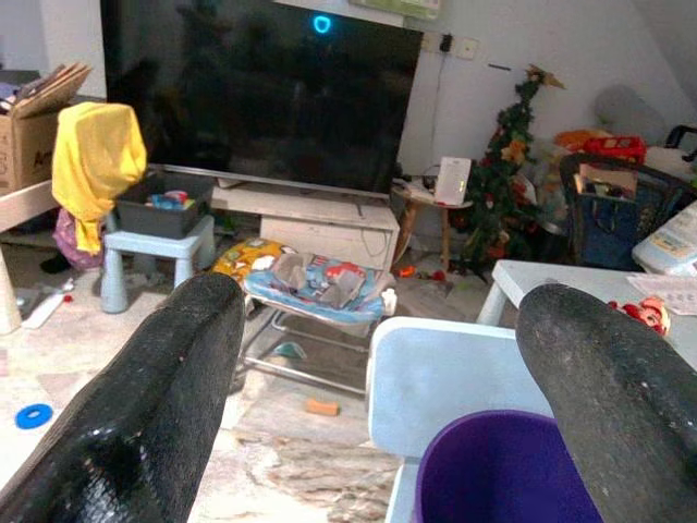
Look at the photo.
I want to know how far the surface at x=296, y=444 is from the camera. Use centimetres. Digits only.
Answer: 112.5
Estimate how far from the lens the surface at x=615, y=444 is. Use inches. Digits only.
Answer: 2.7
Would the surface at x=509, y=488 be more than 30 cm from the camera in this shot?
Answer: Yes.
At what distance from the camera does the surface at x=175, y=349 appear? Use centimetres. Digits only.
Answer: 6.8
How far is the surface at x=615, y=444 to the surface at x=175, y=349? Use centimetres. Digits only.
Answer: 7.1
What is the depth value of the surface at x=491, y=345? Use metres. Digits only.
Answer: 0.559
